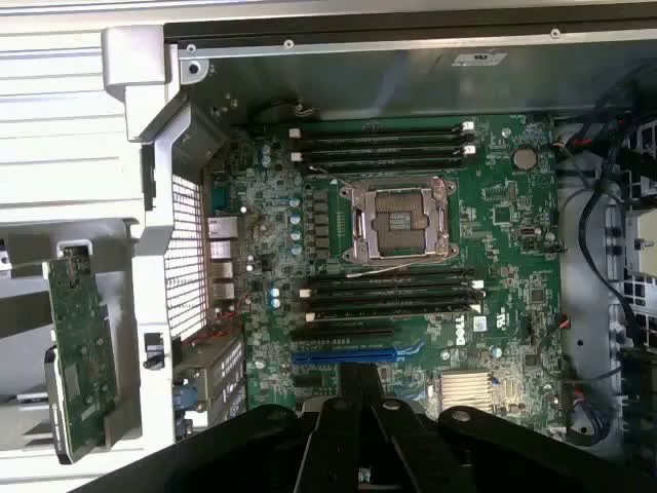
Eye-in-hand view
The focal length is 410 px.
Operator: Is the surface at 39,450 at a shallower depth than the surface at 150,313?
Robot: No.
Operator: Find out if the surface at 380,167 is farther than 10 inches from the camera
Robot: Yes.
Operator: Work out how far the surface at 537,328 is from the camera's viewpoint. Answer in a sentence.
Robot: The camera is 14 inches from the surface at 537,328.
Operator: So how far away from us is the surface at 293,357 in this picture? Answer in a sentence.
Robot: The surface at 293,357 sits about 14 inches away.
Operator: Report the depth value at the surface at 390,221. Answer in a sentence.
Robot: It's 14 inches away.
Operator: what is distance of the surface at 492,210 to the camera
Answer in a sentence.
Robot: Its depth is about 14 inches.
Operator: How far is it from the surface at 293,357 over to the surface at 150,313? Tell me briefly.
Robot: 7 inches
